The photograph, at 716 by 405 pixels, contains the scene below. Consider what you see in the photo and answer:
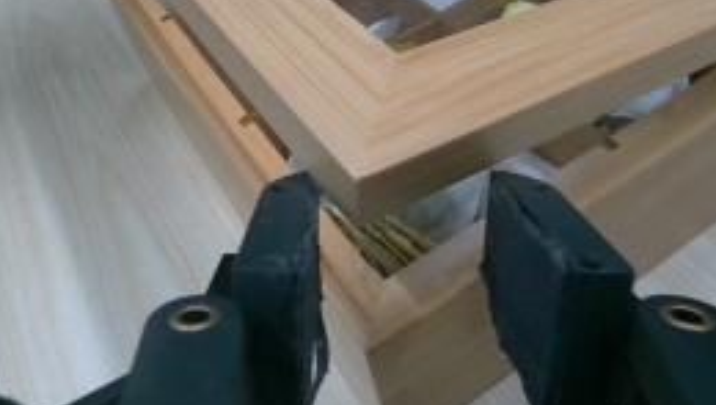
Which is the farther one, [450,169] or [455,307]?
[455,307]

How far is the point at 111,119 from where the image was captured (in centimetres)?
29.8

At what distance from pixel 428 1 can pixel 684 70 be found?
0.11 meters

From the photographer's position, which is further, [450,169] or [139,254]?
[139,254]

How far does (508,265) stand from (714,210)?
0.15 meters

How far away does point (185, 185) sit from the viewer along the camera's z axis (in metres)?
0.26

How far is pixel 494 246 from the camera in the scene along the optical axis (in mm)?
95

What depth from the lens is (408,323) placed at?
0.13m

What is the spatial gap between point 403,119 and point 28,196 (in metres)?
0.24

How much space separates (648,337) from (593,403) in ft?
0.05

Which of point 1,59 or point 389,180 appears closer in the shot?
point 389,180

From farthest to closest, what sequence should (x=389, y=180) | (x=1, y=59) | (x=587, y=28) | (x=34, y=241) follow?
(x=1, y=59), (x=34, y=241), (x=587, y=28), (x=389, y=180)

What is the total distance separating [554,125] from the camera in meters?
0.10

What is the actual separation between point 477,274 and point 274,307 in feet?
0.23

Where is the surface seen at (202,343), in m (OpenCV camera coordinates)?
(-0.016, 0.015, 0.064)

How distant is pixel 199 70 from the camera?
0.622ft

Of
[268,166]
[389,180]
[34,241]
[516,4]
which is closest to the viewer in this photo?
[389,180]

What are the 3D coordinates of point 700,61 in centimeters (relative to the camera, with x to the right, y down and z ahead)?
(6.6, -2.7, 11.5)

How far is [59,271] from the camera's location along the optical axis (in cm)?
24.4

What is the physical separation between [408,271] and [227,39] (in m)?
0.06

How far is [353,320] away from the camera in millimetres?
129

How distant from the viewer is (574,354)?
0.07 m

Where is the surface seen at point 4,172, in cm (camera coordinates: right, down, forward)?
(-17.1, -1.5, 28.6)
